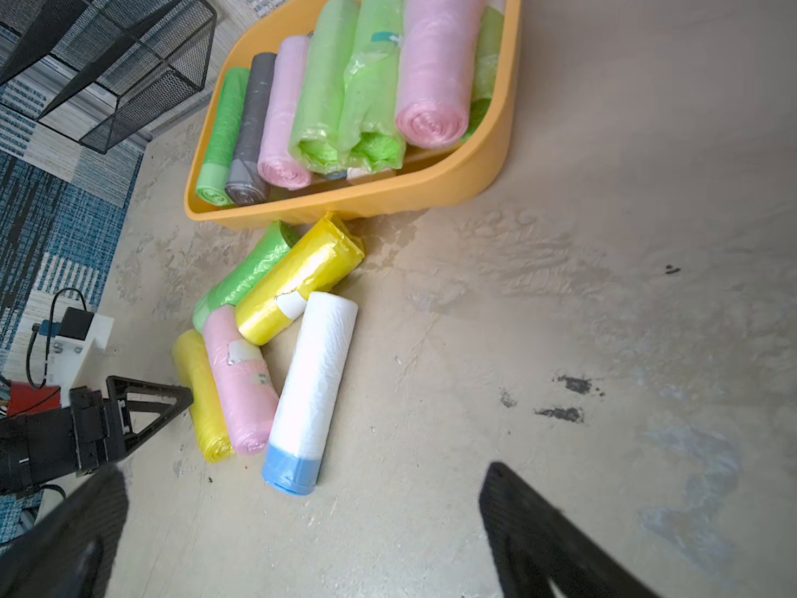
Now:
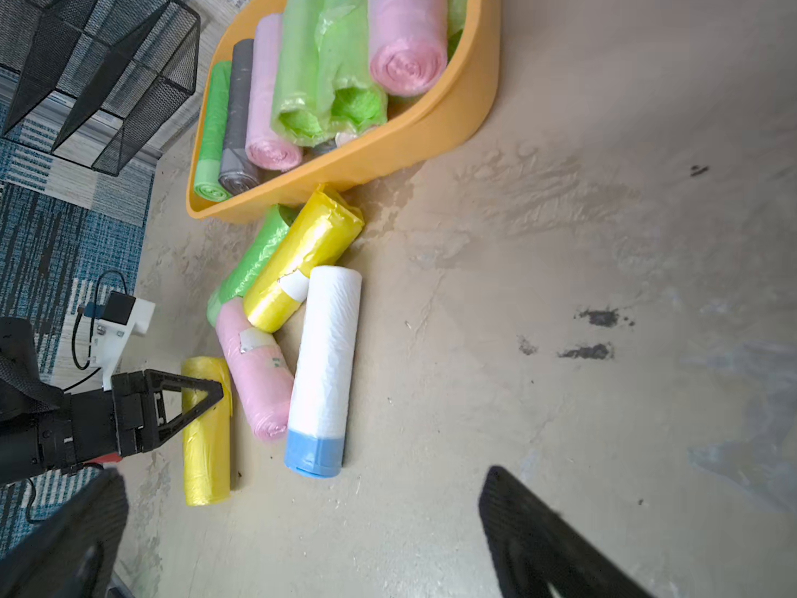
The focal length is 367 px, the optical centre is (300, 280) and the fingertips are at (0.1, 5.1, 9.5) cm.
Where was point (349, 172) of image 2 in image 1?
[358, 206]
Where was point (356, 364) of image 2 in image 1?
[342, 389]
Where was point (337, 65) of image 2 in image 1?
[365, 109]
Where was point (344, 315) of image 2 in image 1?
[337, 344]
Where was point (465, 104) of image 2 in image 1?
[478, 168]
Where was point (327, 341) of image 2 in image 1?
[318, 367]
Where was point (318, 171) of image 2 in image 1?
[330, 203]
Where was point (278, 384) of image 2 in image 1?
[263, 401]
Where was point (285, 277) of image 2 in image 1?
[282, 296]
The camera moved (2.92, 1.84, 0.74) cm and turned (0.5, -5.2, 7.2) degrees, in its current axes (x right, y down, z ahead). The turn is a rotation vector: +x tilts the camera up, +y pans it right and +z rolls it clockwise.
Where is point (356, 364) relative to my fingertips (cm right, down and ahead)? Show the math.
In image 1: (342, 389)
Lens distortion: small
Without the rotation = (342, 389) rotated by (-0.5, 5.2, -7.2) degrees = (390, 386)
Shift in x = 390 - 356 = 34 px
Pixels from centre = 390 - 300 = 90 px
Depth = (focal length · move right - pixels from centre · move ahead) / shift = (367 · 2.92 - 90 · 0.74) / 34 = (1071.64 - 66.6) / 34 = 1005.04 / 34 = 29.6 cm
Right of the camera ≈ 4.5 cm
Down from the camera ≈ 6.3 cm
From the fingertips = (right, down, depth) - fingertips = (4.5, 6.3, 29.6) - (0.1, 5.1, 9.5) = (4.4, 1.2, 20.1) cm
Would the fingertips close on that exact spot? no
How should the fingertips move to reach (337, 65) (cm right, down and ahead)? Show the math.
In image 1: (365, 109)
Lens distortion: small
Without the rotation = (365, 109) rotated by (-0.5, 5.2, -7.2) degrees = (377, 101)
Shift in x = 377 - 337 = 40 px
Pixels from centre = 377 - 300 = 77 px
Depth = (focal length · move right - pixels from centre · move ahead) / shift = (367 · 2.92 - 77 · 0.74) / 40 = (1071.64 - 56.98) / 40 = 1014.66 / 40 = 25.4 cm
Right of the camera ≈ 2.5 cm
Down from the camera ≈ -13.9 cm
From the fingertips = (right, down, depth) - fingertips = (2.5, -13.9, 25.4) - (0.1, 5.1, 9.5) = (2.4, -19.0, 15.9) cm
Would the fingertips close on that exact spot? no
